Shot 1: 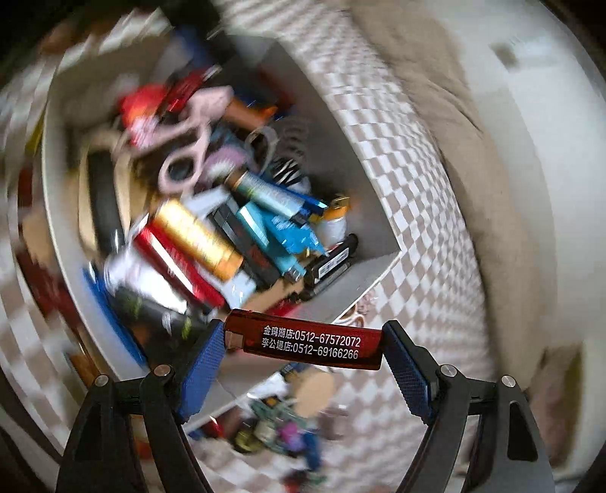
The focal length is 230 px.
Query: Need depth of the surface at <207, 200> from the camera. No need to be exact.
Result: 17 cm.
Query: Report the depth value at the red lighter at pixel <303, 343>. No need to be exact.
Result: 10 cm.
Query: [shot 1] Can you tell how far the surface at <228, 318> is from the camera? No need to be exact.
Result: 11 cm.
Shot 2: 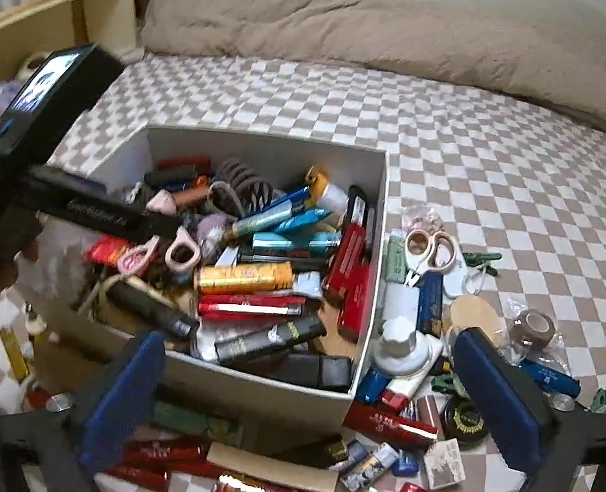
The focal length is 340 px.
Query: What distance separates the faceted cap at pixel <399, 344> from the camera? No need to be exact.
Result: 26 cm.
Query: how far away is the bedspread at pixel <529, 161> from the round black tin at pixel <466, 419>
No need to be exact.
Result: 54 cm.
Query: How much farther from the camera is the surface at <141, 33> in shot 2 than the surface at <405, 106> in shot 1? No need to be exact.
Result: 31 cm.
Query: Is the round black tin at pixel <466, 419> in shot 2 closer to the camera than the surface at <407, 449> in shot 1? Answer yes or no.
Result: Yes.
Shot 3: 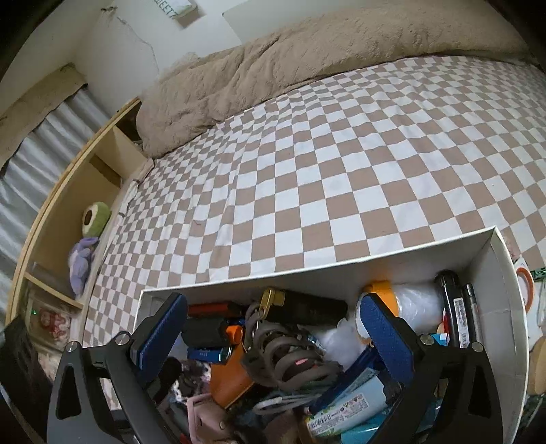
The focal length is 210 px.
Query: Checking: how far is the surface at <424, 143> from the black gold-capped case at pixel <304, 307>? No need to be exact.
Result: 30 cm.
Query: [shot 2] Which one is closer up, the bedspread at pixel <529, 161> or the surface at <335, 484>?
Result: The surface at <335, 484>.
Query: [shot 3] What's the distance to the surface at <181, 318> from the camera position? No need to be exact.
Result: 10 cm.
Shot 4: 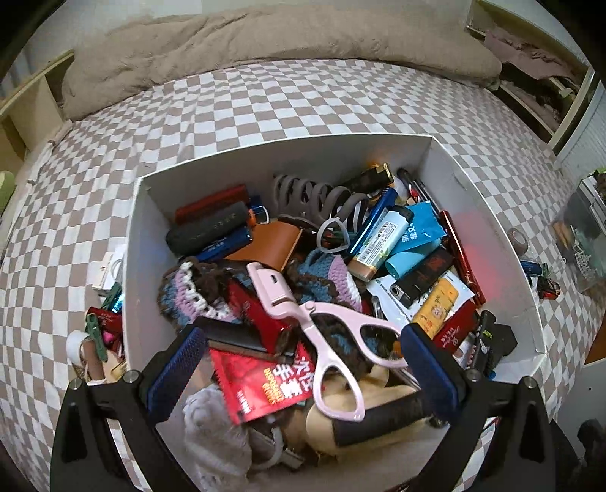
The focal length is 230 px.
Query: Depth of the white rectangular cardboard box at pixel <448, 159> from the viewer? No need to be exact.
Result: 21 cm.
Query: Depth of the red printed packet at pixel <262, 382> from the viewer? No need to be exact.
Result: 13 cm.
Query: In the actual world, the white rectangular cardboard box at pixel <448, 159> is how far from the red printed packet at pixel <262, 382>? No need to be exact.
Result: 27 cm.
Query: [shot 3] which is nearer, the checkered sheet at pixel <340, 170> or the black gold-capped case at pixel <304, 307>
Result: The black gold-capped case.
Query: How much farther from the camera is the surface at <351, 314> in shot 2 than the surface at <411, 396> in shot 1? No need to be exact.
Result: 20 cm.
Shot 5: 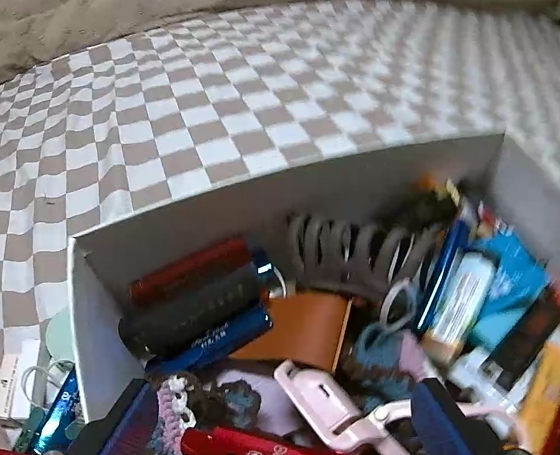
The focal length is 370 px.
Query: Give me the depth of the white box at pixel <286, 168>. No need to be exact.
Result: 20 cm.
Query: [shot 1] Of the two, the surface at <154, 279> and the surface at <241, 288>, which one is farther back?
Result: The surface at <241, 288>.
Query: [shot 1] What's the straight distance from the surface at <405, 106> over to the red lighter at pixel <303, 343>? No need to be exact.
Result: 79 cm.
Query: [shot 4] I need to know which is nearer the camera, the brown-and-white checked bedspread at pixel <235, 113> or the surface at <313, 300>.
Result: The surface at <313, 300>.
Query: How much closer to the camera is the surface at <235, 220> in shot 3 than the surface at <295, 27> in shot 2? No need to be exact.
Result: 50 cm.
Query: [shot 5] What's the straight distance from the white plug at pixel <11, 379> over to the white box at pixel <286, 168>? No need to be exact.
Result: 25 cm.
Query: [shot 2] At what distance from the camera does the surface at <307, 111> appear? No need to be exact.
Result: 64 cm.
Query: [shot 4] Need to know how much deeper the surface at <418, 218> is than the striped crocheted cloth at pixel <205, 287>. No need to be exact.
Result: 3 cm.
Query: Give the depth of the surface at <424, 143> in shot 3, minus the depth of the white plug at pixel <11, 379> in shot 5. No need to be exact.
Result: 4 cm.
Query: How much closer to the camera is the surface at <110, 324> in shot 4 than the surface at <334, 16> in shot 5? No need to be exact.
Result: 49 cm.
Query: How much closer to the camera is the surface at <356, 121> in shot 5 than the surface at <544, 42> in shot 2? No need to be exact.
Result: 26 cm.
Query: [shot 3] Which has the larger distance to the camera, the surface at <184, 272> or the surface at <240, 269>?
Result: The surface at <184, 272>.
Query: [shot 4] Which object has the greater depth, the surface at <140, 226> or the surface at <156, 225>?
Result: The surface at <156, 225>.
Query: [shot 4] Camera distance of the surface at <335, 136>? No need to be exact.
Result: 20 cm.
